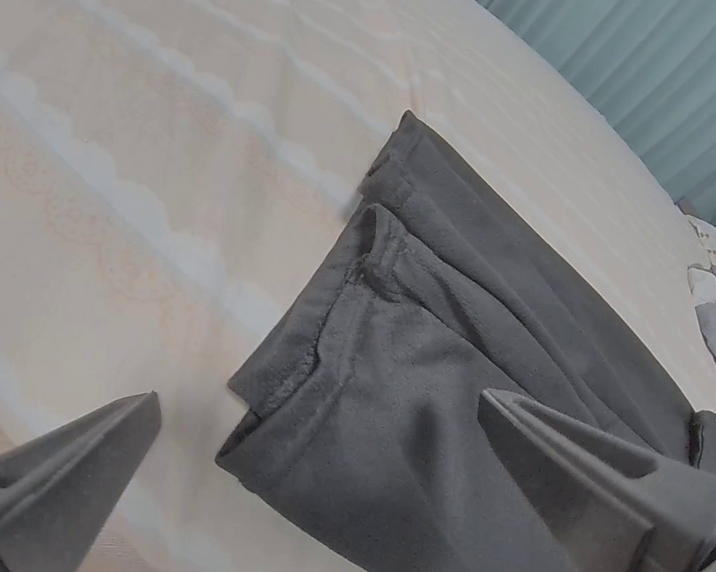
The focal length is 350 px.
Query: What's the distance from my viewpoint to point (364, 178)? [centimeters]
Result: approximately 17.7 cm
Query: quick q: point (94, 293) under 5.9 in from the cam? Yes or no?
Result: yes
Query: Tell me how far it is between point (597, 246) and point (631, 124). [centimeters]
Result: approximately 154.3 cm
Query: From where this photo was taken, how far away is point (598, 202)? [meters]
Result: approximately 0.400 m
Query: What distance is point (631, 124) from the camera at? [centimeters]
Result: approximately 127.1 cm
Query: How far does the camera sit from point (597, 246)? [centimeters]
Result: approximately 32.4 cm
